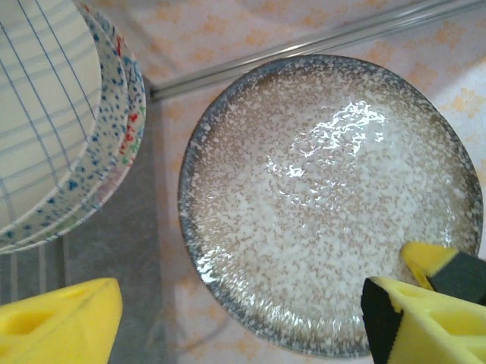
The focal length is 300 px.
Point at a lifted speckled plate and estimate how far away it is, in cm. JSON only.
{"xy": [326, 205], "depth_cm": 27.3}
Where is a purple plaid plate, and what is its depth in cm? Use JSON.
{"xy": [38, 113], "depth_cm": 22.4}
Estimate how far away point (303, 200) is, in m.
0.275
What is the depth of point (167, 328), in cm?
66.3
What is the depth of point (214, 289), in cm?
24.7
